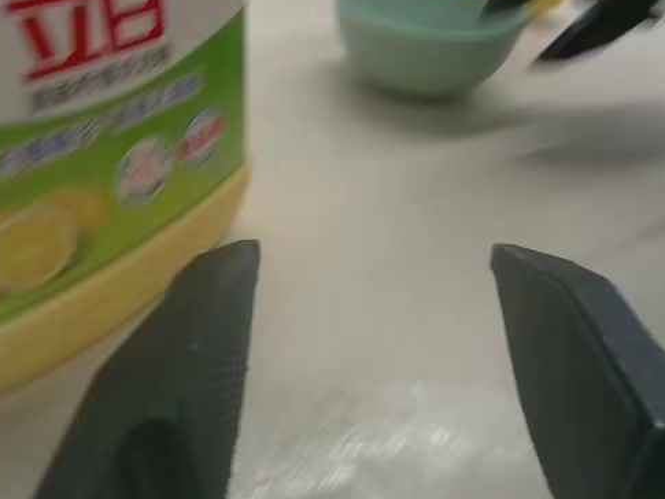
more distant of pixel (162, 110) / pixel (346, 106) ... pixel (346, 106)
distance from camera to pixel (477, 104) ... 34.8 centimetres
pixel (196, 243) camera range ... 20.4 centimetres
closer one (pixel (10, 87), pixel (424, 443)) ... pixel (10, 87)
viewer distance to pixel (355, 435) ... 18.6 centimetres
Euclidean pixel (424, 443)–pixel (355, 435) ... 2.3 centimetres
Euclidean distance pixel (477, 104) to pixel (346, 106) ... 8.6 centimetres
